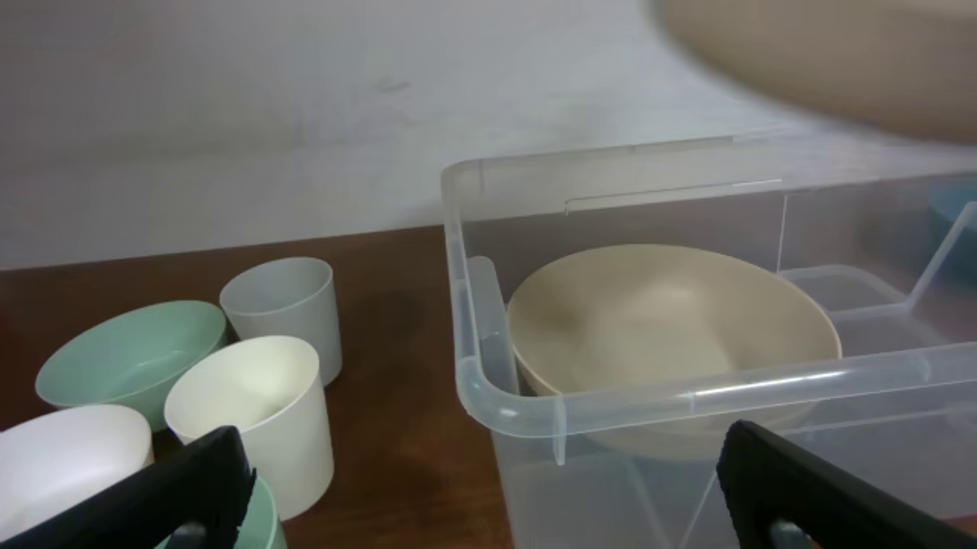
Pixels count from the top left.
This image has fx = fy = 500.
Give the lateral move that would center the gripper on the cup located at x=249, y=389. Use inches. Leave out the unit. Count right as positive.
-5.6

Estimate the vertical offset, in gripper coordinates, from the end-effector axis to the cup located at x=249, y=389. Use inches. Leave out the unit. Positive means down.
4.6

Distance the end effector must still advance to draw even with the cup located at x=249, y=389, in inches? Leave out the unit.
6.4

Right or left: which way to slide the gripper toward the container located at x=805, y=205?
right

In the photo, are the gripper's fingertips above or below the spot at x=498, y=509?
above

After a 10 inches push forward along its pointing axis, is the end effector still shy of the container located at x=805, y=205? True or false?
true

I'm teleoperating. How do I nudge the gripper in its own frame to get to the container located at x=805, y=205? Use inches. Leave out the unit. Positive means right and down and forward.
(10.7, 2.4, 13.3)

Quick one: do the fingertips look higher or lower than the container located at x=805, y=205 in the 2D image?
lower

